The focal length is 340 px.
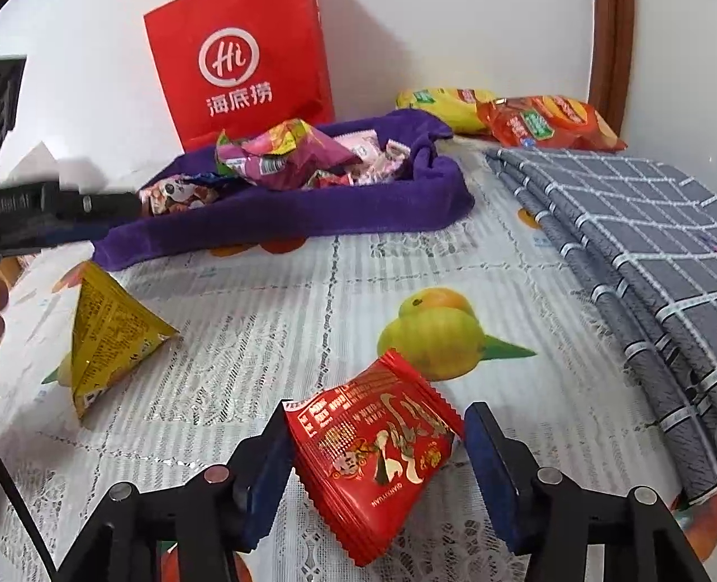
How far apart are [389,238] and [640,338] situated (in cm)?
17.5

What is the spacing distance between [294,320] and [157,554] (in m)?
0.149

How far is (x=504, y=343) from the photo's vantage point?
0.159 meters

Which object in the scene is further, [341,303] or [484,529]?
[341,303]

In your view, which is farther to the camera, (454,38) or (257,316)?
(454,38)

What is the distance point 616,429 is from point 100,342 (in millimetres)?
264

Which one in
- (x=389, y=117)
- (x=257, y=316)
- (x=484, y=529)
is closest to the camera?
(x=484, y=529)

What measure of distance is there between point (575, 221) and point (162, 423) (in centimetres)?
27.1

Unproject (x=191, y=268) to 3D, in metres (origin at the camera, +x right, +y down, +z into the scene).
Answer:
(-0.132, -0.020, 0.251)

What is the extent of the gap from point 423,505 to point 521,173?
0.261 m

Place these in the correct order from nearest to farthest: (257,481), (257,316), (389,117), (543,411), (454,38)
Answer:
1. (257,481)
2. (543,411)
3. (257,316)
4. (389,117)
5. (454,38)

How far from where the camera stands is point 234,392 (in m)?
0.158

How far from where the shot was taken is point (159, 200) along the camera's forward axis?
0.873 ft

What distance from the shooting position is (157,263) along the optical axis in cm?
26.7

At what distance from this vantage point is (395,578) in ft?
0.291

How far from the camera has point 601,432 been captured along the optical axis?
11.4 cm

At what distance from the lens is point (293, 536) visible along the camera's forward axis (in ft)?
0.340

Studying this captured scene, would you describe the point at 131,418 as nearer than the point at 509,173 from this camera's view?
Yes

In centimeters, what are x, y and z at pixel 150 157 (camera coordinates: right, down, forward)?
(-41.4, -27.2, 55.7)

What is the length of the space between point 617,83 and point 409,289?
58.7cm

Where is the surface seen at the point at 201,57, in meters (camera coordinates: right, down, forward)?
(-0.214, -0.316, 0.349)

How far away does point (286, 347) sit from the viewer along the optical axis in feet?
0.582

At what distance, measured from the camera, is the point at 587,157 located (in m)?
0.283
